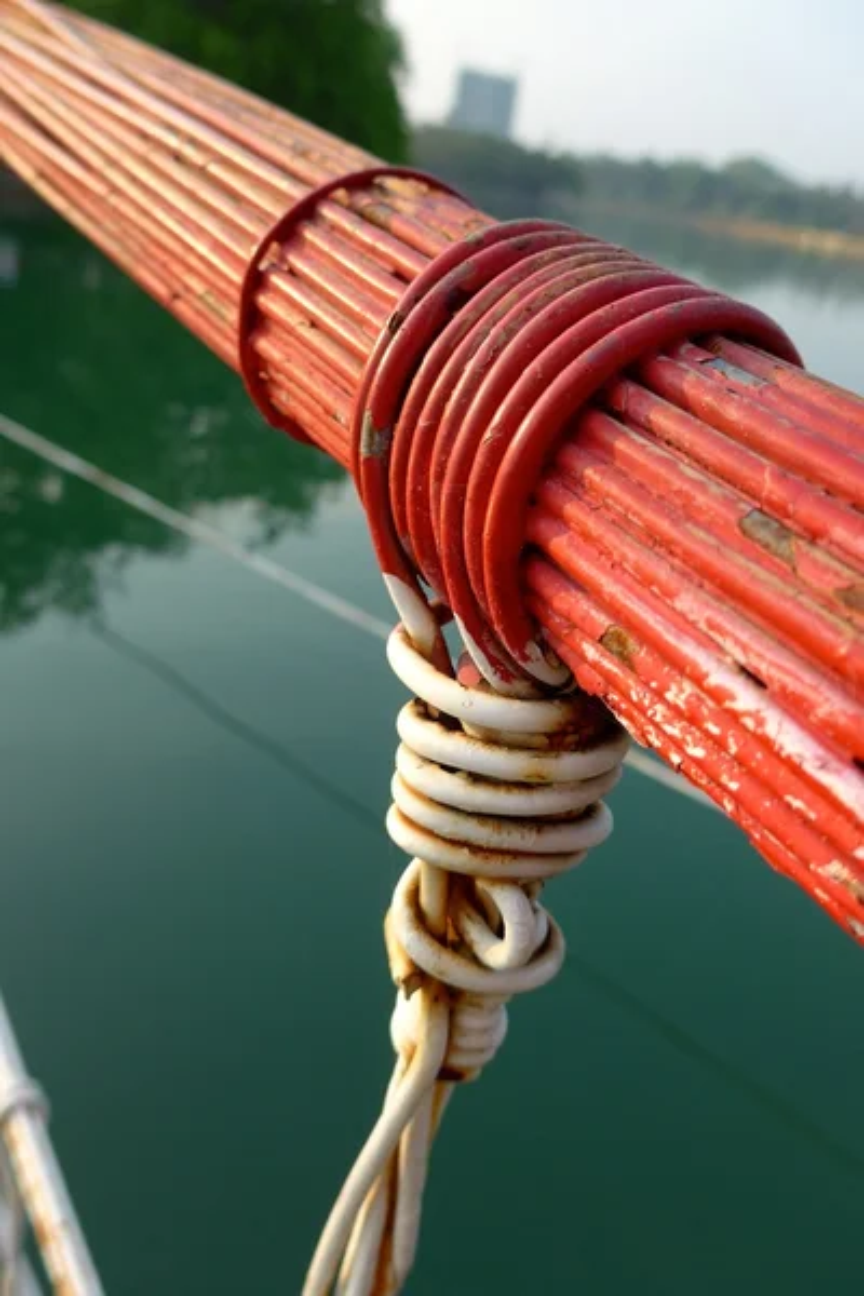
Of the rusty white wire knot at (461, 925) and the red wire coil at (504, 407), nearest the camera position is the red wire coil.
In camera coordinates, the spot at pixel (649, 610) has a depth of 37.8 centimetres.
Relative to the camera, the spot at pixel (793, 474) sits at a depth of 37.3 centimetres.
